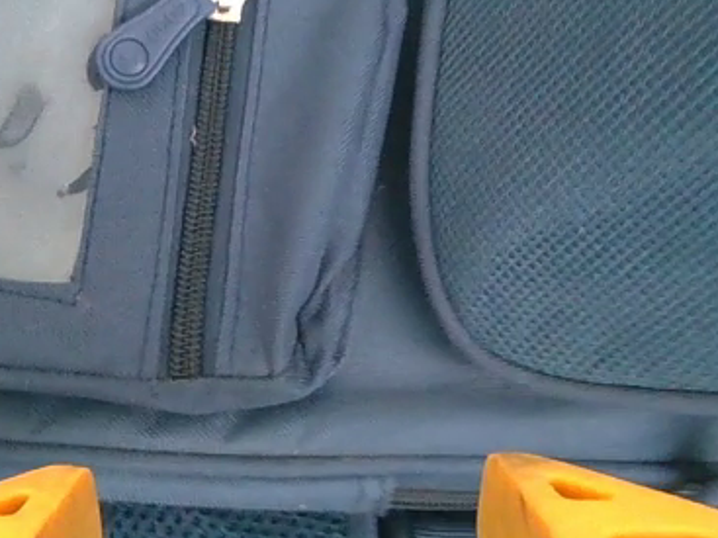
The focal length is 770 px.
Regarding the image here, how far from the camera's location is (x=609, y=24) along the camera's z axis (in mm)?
190

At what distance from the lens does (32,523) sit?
0.244ft

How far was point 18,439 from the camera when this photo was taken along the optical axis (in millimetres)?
195

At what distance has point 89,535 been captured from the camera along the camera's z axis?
0.297ft

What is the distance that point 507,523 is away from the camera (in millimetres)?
89

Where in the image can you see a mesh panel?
(675, 65)

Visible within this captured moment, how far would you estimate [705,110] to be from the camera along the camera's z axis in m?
0.190
